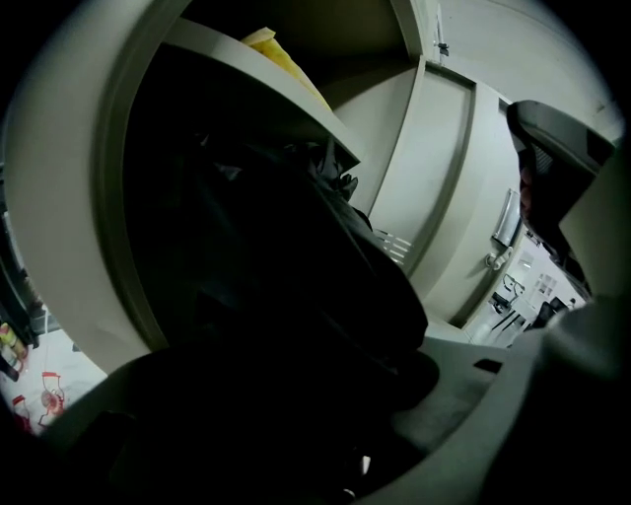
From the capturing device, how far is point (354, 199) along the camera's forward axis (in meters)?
0.240

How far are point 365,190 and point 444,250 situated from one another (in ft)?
0.510

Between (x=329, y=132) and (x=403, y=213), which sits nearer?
(x=329, y=132)

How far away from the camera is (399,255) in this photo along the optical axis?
22.3 cm

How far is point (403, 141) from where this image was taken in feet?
0.569

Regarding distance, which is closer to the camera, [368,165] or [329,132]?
[329,132]

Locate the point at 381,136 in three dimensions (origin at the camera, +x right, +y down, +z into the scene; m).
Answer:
(0.105, -0.186, 0.193)

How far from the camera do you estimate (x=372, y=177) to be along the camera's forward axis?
0.216 m

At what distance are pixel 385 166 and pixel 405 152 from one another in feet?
0.122

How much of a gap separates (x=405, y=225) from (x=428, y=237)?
4.1 centimetres

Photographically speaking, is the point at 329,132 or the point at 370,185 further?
the point at 370,185

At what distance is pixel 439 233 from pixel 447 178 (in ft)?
0.277

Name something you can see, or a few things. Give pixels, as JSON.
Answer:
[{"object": "umbrella", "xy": [296, 296]}, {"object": "yellow packet", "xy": [276, 49]}, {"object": "shelf", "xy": [256, 84]}]

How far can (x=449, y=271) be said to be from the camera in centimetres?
19.2

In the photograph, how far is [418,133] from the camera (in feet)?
0.533

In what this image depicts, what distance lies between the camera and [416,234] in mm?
205

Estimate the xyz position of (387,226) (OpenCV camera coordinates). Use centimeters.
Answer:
(11.4, -4.0, 22.0)

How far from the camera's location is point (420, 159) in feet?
0.570
